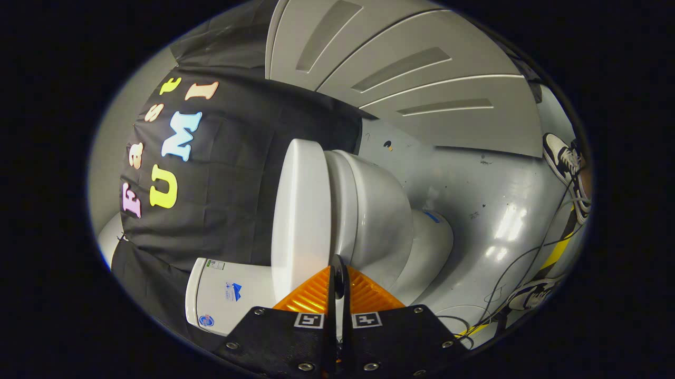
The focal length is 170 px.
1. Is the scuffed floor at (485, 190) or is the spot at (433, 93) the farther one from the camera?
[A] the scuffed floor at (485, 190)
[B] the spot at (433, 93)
[A]
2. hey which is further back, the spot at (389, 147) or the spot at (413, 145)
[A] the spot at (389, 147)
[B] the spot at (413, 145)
[A]
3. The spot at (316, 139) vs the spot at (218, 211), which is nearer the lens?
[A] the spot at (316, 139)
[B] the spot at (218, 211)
[B]
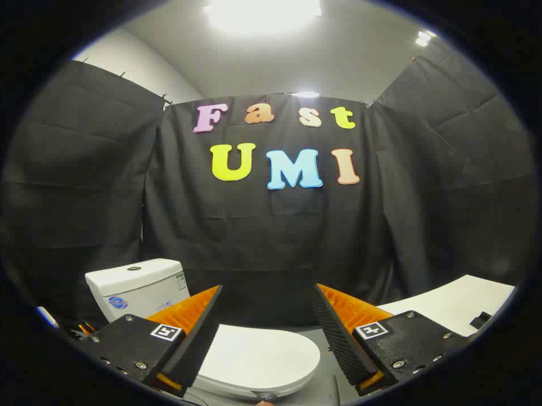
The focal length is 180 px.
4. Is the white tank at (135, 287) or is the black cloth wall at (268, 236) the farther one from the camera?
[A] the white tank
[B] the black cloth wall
[B]
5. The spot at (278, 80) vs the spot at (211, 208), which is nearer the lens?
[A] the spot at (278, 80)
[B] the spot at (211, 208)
[B]
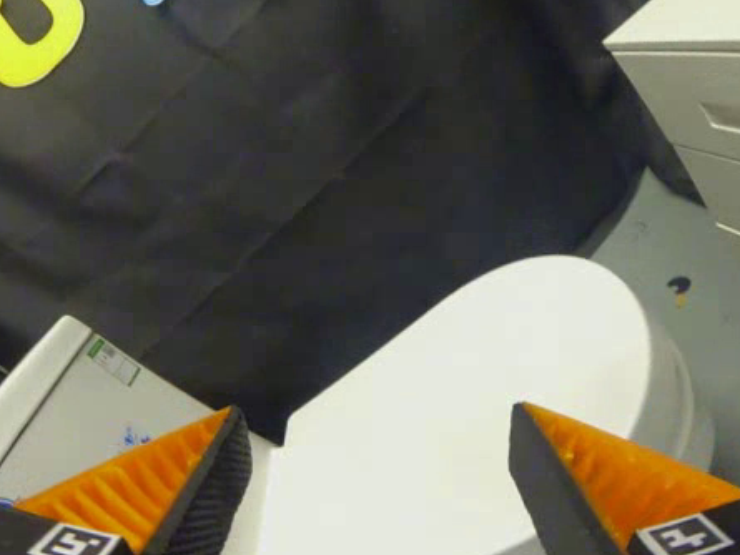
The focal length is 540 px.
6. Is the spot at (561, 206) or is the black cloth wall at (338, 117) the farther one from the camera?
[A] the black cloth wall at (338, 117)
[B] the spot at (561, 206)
[B]
